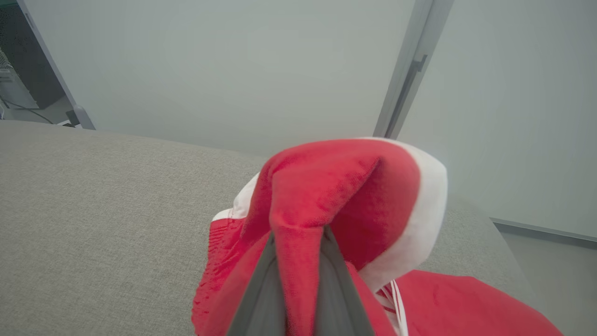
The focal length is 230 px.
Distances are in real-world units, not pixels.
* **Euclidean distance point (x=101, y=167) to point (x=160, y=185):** 114 millimeters
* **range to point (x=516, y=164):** 578 millimeters
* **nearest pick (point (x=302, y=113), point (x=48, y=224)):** point (x=48, y=224)
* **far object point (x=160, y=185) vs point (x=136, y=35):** point (x=136, y=35)
